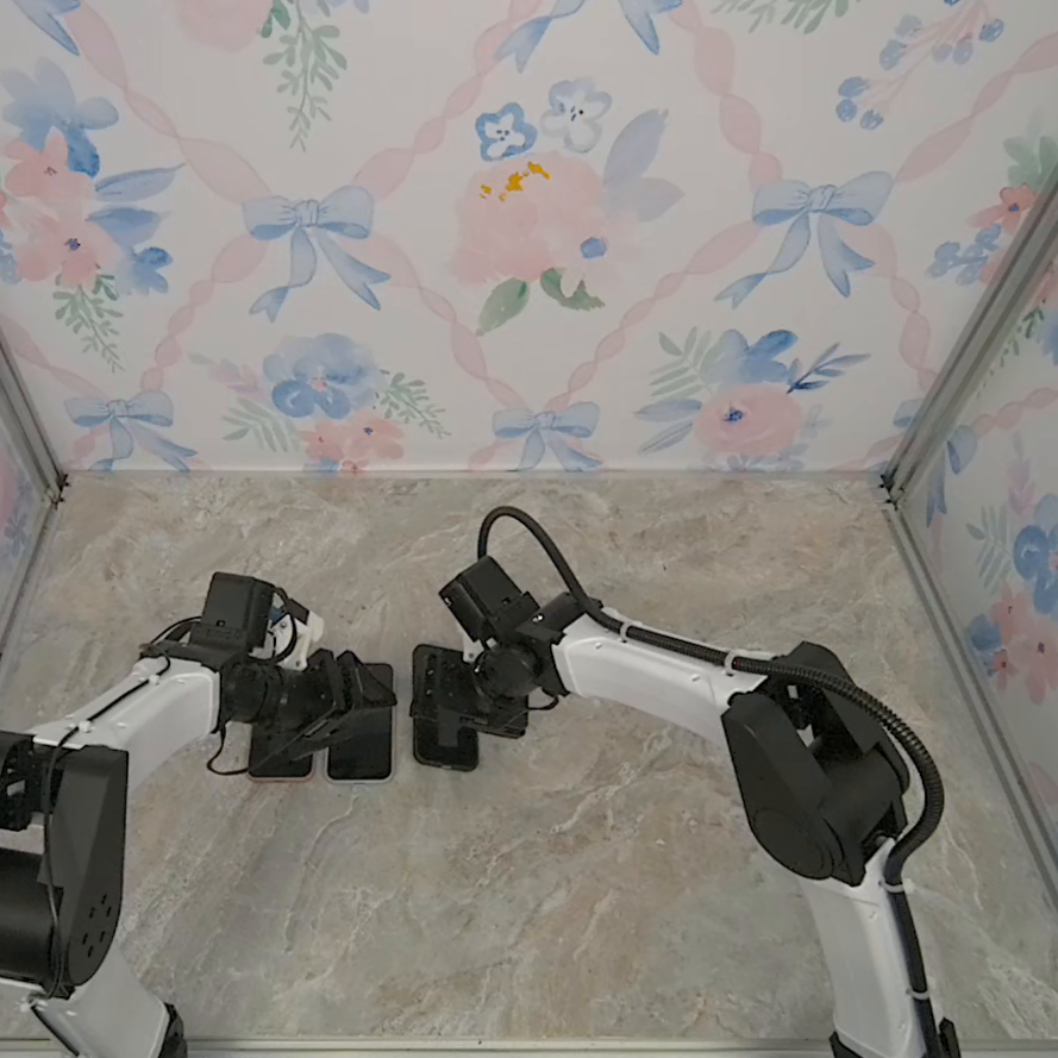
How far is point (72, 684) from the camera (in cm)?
103.0
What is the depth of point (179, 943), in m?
0.846
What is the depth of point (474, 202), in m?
0.965
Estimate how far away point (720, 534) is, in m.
1.176
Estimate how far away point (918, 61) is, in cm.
85.7
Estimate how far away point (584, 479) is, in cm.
124.8
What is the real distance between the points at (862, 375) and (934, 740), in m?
0.465
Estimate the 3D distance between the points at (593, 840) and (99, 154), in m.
0.877
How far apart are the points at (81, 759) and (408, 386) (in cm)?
76.6
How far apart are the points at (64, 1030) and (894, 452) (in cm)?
120.3
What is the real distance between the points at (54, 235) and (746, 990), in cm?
105.7
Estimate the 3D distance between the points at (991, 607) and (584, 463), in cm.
53.5
